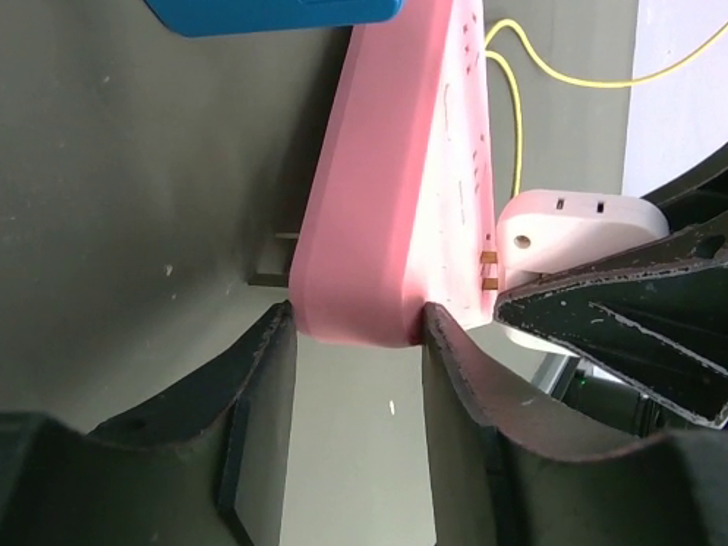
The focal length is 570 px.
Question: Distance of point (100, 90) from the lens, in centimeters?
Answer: 11.1

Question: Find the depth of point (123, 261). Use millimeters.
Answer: 123

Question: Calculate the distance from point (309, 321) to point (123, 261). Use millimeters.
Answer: 45

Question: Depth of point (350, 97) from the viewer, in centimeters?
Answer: 15.0

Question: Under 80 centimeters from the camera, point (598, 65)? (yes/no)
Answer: Yes

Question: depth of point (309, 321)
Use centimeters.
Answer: 14.0

